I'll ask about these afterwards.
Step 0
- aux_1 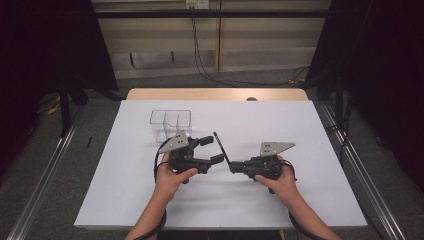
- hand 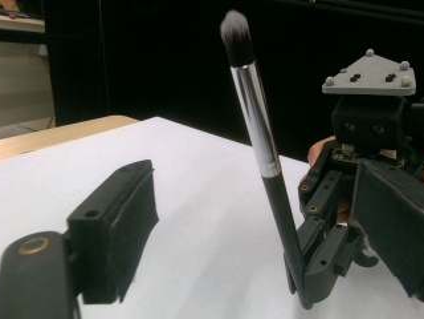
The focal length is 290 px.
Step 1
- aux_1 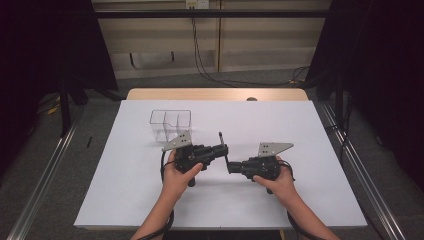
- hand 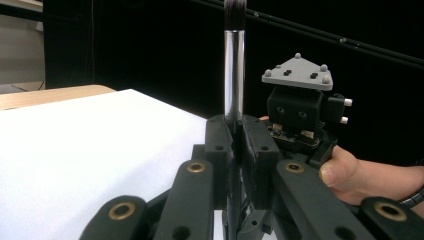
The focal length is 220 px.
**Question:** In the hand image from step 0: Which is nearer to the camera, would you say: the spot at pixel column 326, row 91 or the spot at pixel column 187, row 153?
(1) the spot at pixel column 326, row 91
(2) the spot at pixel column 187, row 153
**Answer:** (1) the spot at pixel column 326, row 91

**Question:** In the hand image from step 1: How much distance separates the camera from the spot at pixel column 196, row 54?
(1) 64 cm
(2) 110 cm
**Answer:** (2) 110 cm

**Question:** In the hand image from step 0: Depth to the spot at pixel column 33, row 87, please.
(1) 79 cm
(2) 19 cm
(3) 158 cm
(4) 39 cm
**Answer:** (3) 158 cm

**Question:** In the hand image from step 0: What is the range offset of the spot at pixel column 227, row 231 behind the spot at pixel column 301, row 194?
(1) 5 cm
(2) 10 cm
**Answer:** (2) 10 cm

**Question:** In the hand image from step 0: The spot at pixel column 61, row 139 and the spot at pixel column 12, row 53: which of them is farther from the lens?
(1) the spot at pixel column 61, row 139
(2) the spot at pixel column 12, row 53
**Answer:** (2) the spot at pixel column 12, row 53

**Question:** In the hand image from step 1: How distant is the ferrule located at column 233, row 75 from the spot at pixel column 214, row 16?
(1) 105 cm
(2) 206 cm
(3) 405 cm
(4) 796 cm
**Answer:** (1) 105 cm

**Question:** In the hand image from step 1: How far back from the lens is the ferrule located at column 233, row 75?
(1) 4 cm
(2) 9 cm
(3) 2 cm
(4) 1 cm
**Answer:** (2) 9 cm

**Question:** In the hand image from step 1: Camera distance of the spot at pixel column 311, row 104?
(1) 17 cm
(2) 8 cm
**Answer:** (1) 17 cm

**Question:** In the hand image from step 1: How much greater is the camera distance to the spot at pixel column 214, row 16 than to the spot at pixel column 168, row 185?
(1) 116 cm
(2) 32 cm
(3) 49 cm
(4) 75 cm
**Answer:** (4) 75 cm

